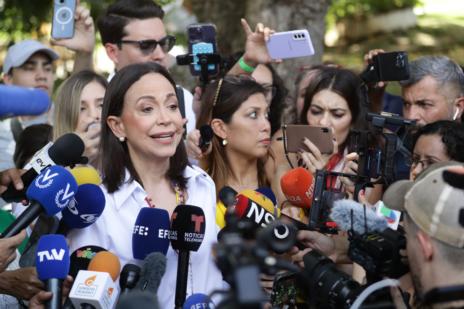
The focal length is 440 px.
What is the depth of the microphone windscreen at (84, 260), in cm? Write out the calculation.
Edges: (68, 274), (97, 246)
Physical size across the view ≈ 20.5 cm
Apparent size = √((97 - 68)² + (274 - 246)²) = 40 px
Distance from the camera = focal length × physical size / apparent size = 440 × 20.5 / 40 = 225.5 cm
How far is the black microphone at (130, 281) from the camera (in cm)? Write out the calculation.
Edges: (129, 263), (125, 293)
Physical size across the view ≈ 14.1 cm
Apparent size = √((129 - 125)² + (293 - 263)²) = 30 px
Distance from the camera = focal length × physical size / apparent size = 440 × 14.1 / 30 = 206.8 cm
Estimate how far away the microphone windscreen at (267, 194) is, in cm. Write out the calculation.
Edges: (255, 189), (277, 207)
Physical size across the view ≈ 19.2 cm
Apparent size = √((277 - 255)² + (207 - 189)²) = 28 px
Distance from the camera = focal length × physical size / apparent size = 440 × 19.2 / 28 = 301.7 cm
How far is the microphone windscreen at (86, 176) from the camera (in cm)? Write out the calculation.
Edges: (69, 170), (100, 184)
Physical size across the view ≈ 19.7 cm
Apparent size = √((100 - 69)² + (184 - 170)²) = 34 px
Distance from the camera = focal length × physical size / apparent size = 440 × 19.7 / 34 = 254.9 cm
